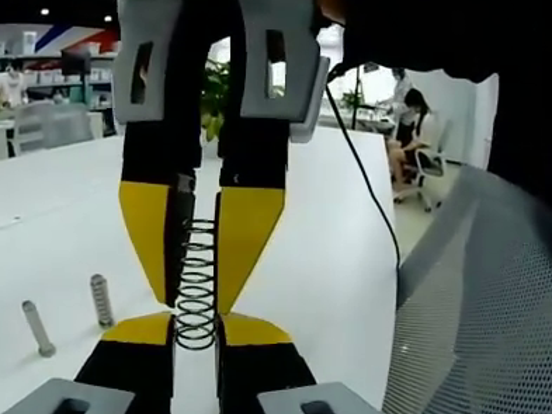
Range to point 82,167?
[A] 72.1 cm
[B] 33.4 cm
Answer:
[A]
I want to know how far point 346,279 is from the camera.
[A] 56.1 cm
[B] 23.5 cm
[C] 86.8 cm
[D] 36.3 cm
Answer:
[D]
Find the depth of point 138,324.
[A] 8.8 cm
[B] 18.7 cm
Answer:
[A]
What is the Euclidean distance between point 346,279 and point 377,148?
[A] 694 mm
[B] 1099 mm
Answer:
[B]
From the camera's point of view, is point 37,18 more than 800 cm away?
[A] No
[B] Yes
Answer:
[A]
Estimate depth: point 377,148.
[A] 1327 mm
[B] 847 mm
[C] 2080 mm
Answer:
[A]
